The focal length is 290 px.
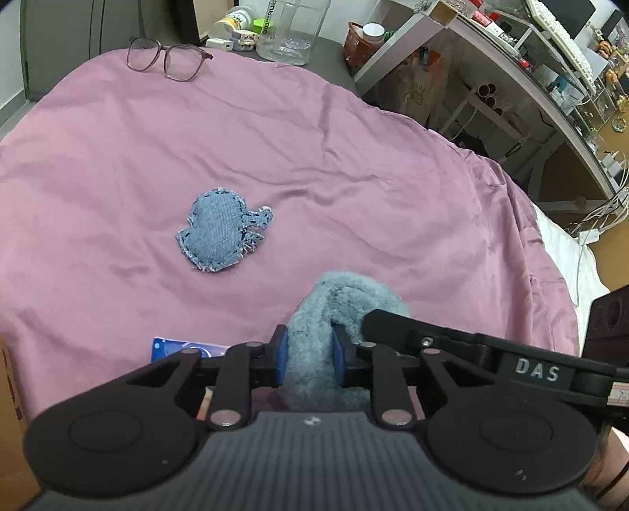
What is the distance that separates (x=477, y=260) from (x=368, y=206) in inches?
5.90

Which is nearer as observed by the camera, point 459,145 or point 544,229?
point 544,229

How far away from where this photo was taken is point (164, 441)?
0.047 m

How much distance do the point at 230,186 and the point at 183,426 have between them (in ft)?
0.715

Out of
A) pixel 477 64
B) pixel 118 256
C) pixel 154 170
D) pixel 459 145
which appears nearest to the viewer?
pixel 118 256

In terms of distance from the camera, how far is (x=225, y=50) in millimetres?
463

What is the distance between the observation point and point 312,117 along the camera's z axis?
33.9 centimetres

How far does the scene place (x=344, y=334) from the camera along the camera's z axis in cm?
12.8

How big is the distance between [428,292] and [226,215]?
0.607ft

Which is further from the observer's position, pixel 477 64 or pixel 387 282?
pixel 477 64

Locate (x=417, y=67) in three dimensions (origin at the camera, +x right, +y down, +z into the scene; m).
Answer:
(0.291, -0.535, 0.633)

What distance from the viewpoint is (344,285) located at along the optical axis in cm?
15.4

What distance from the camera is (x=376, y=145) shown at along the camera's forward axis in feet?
1.144

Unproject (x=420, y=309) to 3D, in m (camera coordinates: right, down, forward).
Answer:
(0.094, 0.041, 0.237)

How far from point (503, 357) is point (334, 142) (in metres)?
0.297

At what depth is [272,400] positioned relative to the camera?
16.1 centimetres

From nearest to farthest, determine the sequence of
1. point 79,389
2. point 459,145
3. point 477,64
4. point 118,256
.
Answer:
point 79,389 < point 118,256 < point 477,64 < point 459,145

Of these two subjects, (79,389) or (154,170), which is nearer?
(79,389)

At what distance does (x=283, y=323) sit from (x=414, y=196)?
22.5cm

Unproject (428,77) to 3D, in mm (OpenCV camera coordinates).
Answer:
(323, -508, 639)

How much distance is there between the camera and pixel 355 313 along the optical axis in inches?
5.80

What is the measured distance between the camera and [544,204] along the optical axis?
90.2 cm

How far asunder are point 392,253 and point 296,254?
93mm
